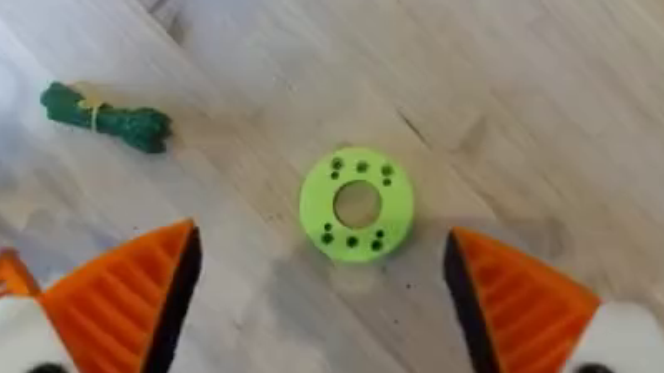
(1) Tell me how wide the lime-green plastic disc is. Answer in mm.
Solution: 88 mm
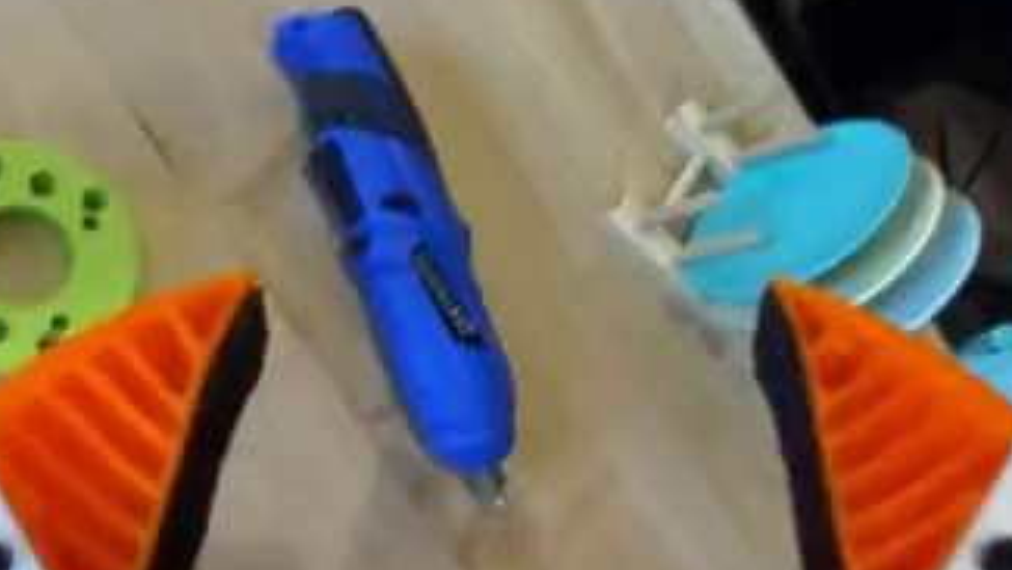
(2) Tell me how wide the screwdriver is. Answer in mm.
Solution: 56 mm
